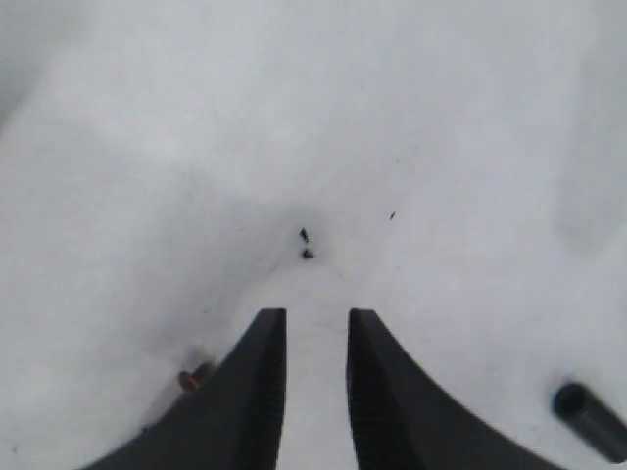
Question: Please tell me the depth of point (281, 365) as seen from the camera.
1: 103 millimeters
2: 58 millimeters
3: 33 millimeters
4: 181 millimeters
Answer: 1

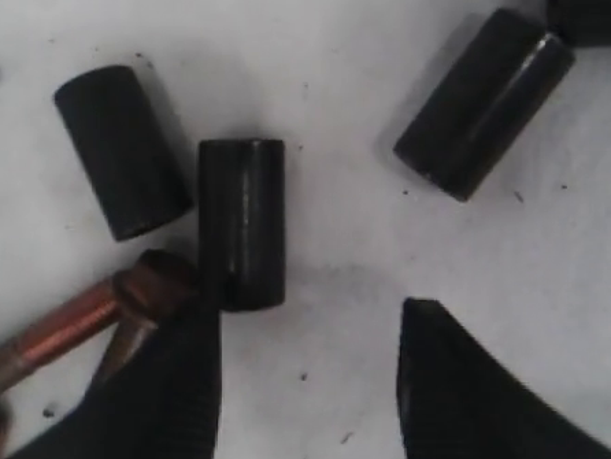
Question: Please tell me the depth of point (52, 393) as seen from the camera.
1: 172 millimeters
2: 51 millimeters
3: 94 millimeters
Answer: 1

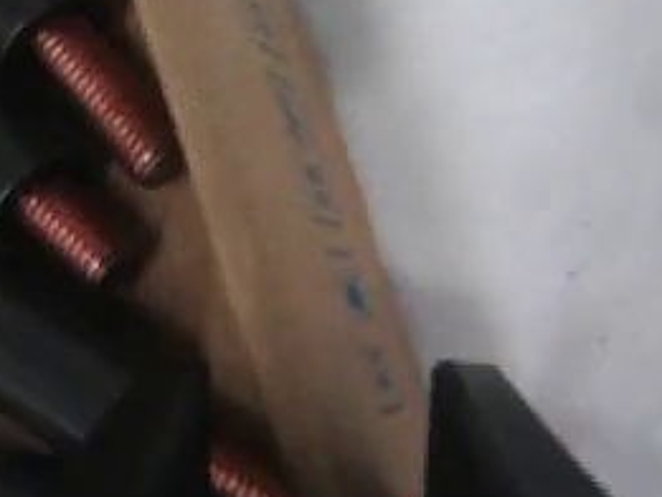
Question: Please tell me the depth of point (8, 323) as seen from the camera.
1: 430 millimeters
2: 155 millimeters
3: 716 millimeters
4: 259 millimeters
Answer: 2

